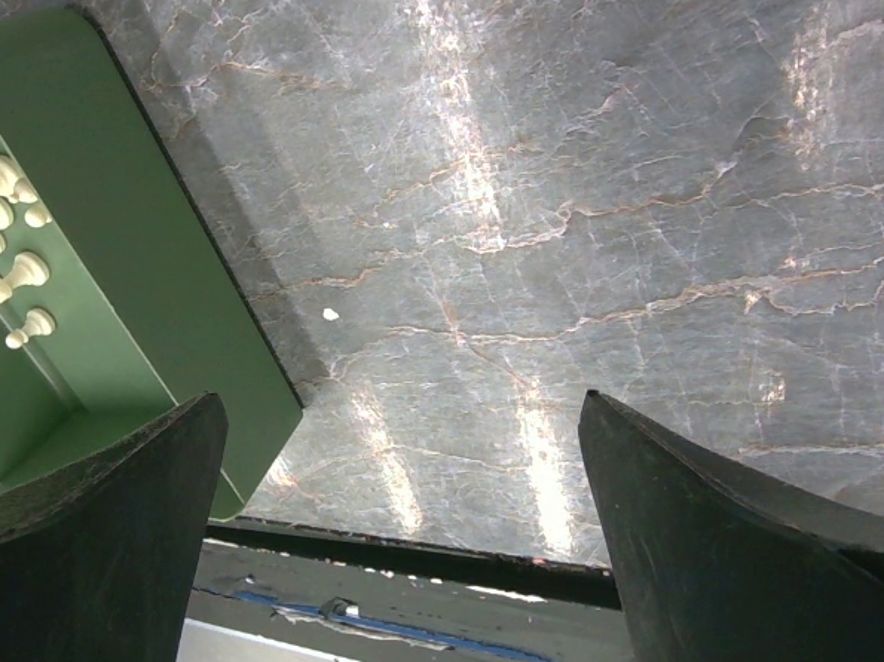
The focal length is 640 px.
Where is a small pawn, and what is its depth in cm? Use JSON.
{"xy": [37, 327], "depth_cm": 34.6}
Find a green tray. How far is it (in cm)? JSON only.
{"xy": [155, 342], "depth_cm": 23.9}
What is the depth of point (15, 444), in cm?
36.1
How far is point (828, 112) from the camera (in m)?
0.165
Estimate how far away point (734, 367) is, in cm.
21.8
